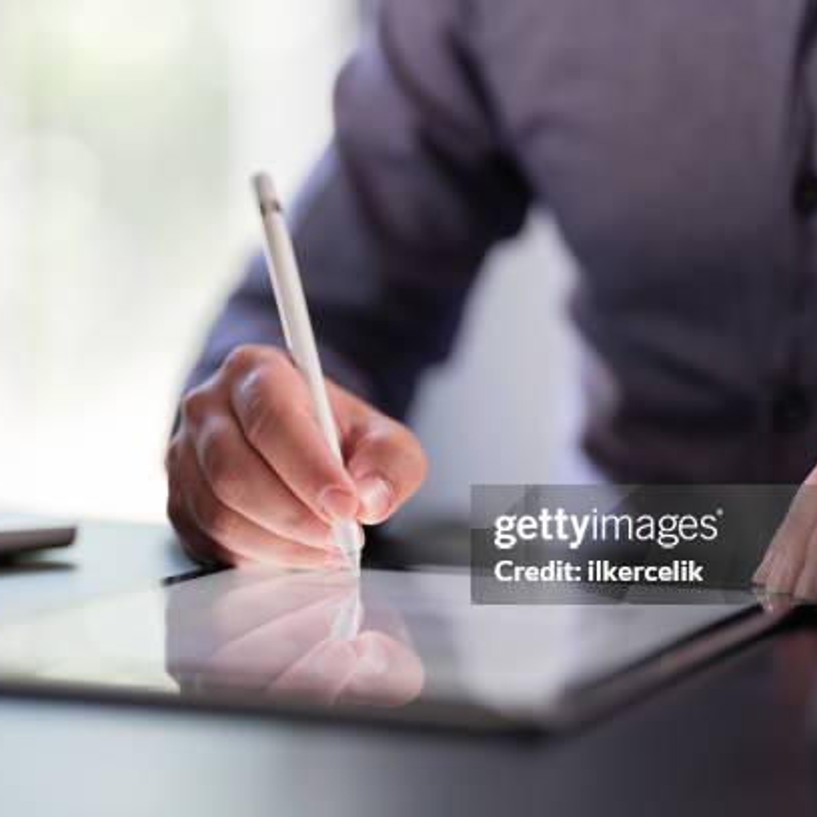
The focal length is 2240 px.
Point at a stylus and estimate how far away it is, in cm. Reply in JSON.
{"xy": [303, 337], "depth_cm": 84.8}
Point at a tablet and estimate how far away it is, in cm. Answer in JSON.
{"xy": [331, 649], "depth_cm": 66.9}
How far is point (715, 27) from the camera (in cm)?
109.9
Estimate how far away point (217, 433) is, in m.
0.855
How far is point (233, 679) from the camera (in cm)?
63.4
